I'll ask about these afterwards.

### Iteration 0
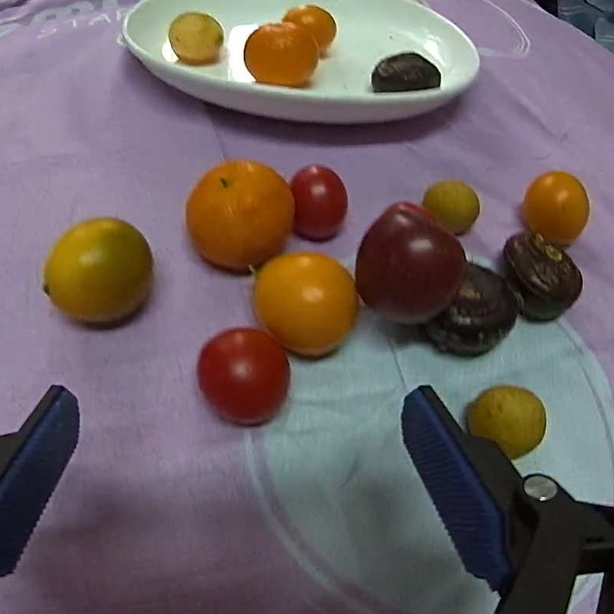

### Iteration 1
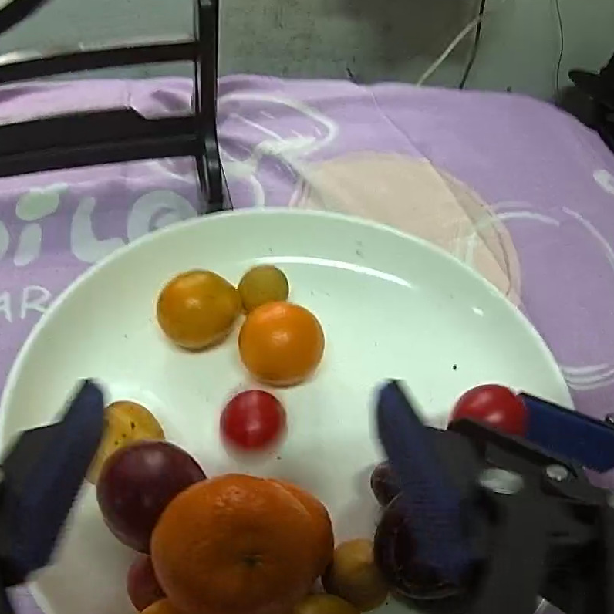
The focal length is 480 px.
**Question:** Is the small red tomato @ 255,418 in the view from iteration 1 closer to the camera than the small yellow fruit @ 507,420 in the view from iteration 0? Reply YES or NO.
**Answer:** NO

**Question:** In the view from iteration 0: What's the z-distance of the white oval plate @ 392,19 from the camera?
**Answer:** about 0.357 metres

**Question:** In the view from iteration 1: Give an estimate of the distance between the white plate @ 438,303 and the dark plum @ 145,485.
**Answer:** about 0.182 metres

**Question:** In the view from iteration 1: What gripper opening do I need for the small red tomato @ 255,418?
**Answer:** about 0.027 metres

